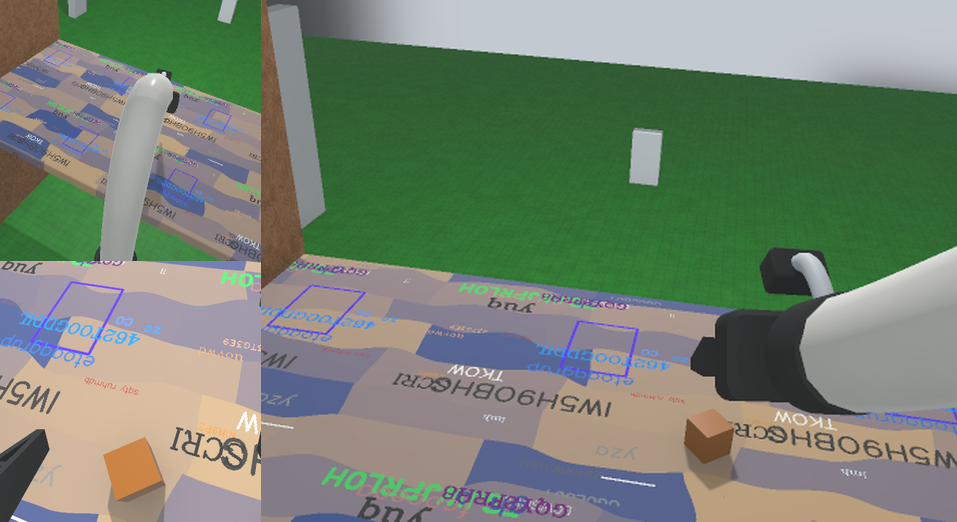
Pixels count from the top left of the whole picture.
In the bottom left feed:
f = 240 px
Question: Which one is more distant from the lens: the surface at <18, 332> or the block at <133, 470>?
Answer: That would be the surface at <18, 332>.

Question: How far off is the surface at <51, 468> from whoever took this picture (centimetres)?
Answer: Somewhere near 18.6 cm.

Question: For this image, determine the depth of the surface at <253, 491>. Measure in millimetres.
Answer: Close to 146 mm.

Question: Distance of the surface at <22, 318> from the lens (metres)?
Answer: Close to 0.269 m.

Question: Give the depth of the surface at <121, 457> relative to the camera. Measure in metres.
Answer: The camera is 0.148 m from the surface at <121, 457>.

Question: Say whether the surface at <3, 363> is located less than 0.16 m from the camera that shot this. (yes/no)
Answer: No.

